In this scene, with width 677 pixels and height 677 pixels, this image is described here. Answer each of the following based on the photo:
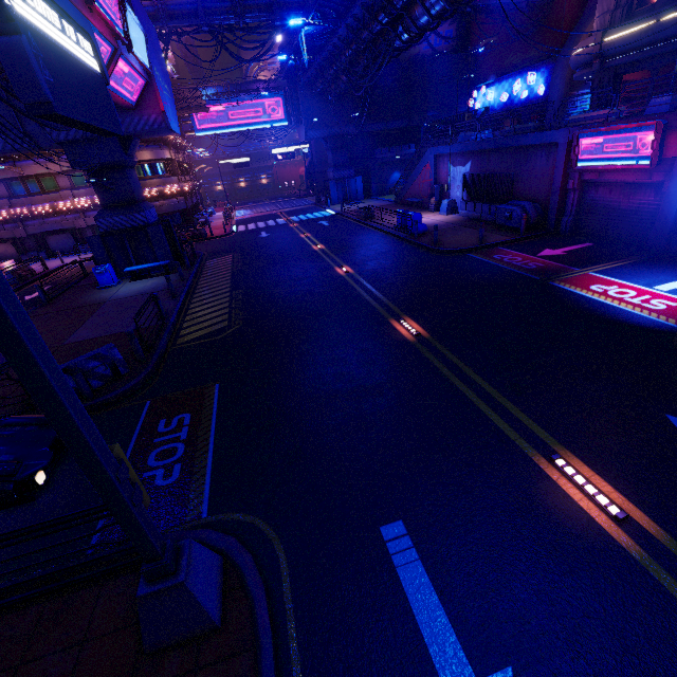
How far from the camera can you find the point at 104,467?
3117mm

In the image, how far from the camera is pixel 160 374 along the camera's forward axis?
396 inches

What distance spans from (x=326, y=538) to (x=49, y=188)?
40063mm

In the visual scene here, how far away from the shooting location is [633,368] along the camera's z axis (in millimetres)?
7551

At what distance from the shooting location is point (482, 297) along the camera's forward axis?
11961 mm

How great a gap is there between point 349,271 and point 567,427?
12.2m

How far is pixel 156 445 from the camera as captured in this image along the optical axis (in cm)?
734

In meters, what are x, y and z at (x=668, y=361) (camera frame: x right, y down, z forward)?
(7.42, 0.51, 7.62)

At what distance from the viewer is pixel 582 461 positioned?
222 inches

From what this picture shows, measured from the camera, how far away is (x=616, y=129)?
44.2 ft

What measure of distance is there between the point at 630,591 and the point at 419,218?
2057 cm

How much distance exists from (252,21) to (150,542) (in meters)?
32.3

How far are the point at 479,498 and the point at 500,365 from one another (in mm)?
3941

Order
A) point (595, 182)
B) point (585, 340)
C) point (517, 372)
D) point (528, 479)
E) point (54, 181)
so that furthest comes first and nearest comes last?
1. point (54, 181)
2. point (595, 182)
3. point (585, 340)
4. point (517, 372)
5. point (528, 479)

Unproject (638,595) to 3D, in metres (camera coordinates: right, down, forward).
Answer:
(3.52, 3.01, 3.97)

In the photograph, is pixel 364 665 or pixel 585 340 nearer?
pixel 364 665

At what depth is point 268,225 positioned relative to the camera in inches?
1345

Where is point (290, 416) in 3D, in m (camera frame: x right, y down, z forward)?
(-1.08, 1.75, 7.63)

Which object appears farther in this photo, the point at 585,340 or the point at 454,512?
the point at 585,340

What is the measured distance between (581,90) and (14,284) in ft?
155

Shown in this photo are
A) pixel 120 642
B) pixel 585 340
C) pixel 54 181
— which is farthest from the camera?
pixel 54 181

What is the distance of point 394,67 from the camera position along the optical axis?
1486 inches

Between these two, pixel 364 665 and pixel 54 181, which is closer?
pixel 364 665
